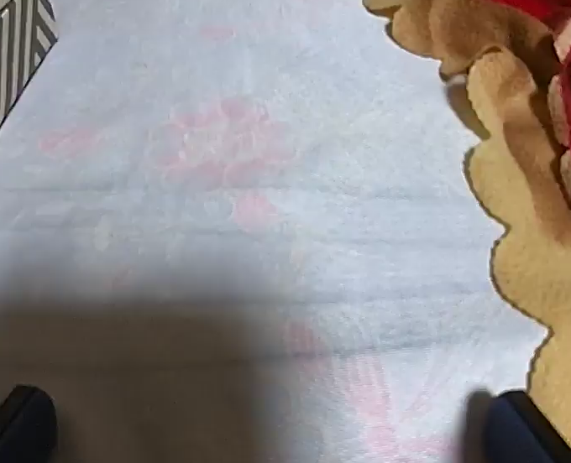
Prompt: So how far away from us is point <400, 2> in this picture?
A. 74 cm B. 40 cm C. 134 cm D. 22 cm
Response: D.

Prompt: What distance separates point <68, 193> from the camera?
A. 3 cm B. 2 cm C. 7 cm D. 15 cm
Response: D.

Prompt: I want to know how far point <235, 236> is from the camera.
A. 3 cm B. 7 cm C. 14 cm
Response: C.

